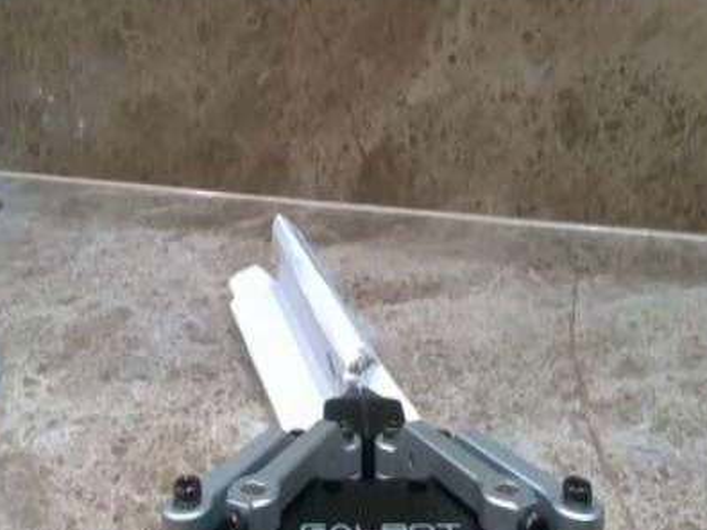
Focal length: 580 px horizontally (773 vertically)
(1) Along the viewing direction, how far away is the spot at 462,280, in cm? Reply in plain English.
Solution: The distance between the lens and the spot at 462,280 is 34.9 cm.
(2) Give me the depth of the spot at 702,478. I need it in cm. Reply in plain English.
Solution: The spot at 702,478 appears at a camera distance of 24.1 cm.
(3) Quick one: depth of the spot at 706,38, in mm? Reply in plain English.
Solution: The camera sees the spot at 706,38 at a depth of 336 mm.
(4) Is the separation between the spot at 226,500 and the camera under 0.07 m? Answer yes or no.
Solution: no
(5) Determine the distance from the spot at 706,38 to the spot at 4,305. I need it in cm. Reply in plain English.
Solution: The Euclidean distance from the spot at 706,38 to the spot at 4,305 measures 43.6 cm.
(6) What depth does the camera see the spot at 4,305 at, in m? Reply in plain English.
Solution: The spot at 4,305 sits 0.352 m from the camera.
